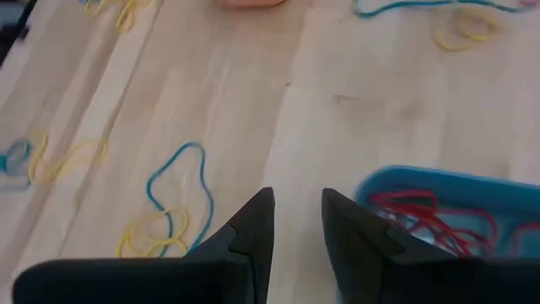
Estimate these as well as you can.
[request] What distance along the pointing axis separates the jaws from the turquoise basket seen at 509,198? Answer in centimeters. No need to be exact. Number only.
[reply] 5
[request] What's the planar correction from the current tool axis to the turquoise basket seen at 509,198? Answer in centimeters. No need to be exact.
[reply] right: 13, down: 3
